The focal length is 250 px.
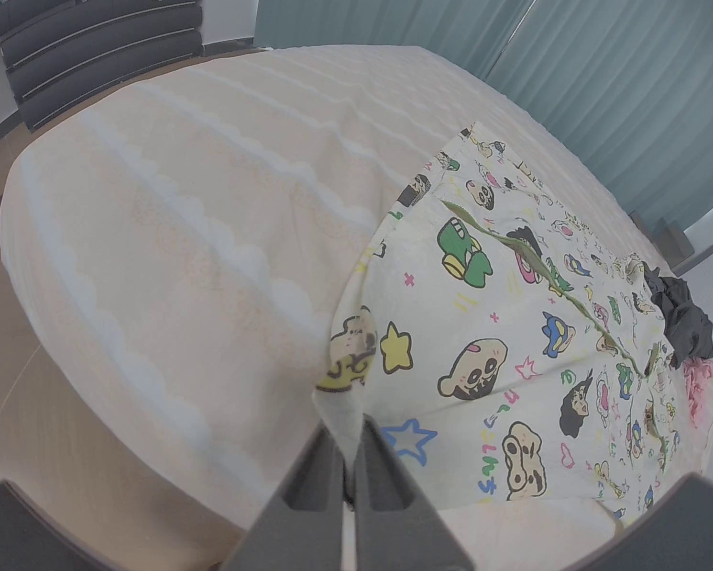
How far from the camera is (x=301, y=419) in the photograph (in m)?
0.10

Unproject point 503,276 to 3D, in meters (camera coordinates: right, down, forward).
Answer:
(0.114, -0.007, 0.176)

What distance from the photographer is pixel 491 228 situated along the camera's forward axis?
20.6 centimetres

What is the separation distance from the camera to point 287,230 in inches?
5.62

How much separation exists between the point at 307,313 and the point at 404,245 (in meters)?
0.08

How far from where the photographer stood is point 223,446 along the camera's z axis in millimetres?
92

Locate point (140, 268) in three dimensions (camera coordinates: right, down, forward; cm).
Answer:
(-11.6, -0.9, 10.6)

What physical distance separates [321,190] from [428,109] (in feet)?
1.03

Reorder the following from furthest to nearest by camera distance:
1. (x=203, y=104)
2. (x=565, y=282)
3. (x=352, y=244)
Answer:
1. (x=565, y=282)
2. (x=203, y=104)
3. (x=352, y=244)

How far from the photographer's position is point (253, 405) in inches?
3.96

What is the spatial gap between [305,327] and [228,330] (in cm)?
3.7

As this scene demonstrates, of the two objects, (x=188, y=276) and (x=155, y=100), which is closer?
(x=188, y=276)

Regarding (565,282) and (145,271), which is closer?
(145,271)

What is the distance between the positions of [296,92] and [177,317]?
0.29 m

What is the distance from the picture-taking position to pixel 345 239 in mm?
155

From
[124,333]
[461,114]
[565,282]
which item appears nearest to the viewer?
[124,333]

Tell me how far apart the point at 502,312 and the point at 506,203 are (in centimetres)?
14.5

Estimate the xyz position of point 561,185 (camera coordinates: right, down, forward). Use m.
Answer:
(0.451, -0.217, 0.428)

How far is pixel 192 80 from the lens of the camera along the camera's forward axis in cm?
20.9

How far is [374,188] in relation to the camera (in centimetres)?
19.0

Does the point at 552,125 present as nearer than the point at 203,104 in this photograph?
No

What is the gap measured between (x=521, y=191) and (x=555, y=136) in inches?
55.64

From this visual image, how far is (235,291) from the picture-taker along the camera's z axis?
116 millimetres
